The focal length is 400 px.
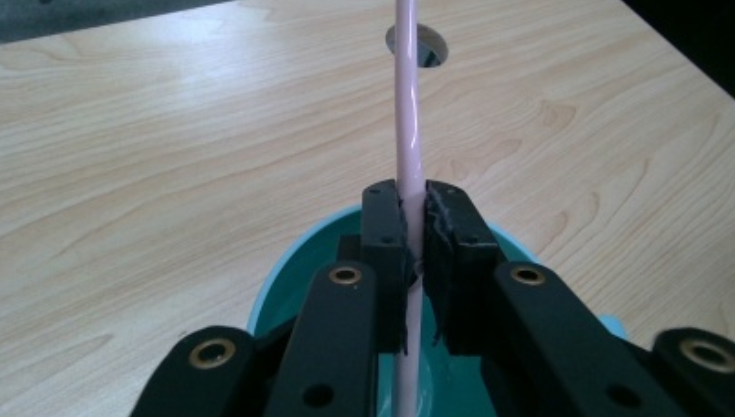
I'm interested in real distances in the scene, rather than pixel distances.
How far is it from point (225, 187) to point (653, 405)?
0.671ft

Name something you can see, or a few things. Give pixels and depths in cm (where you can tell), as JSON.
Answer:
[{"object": "thin pale pink stick", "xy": [404, 127]}, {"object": "tabletop", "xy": [169, 154], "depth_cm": 21.7}, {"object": "teal mug", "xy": [287, 284]}]

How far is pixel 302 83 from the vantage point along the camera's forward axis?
10.29 inches

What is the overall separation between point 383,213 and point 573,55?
0.33 meters

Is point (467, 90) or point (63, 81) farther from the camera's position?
point (467, 90)

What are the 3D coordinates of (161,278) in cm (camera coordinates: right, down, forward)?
(-9.6, 3.3, 18.6)

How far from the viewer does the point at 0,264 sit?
0.575ft

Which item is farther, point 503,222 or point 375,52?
point 375,52

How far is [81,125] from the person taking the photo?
21.5cm

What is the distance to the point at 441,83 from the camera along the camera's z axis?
0.29 metres

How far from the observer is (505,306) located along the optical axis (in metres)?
0.07

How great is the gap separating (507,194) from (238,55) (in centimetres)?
19.7

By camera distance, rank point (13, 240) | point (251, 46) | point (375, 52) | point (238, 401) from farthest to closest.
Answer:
point (375, 52)
point (251, 46)
point (13, 240)
point (238, 401)

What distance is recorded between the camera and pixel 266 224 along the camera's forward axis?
0.21 metres

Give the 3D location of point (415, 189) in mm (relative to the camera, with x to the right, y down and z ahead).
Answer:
(13, -5, 107)

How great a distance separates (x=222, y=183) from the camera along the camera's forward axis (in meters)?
0.22

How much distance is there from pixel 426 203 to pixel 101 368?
15.5 centimetres

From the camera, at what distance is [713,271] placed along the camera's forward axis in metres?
0.26
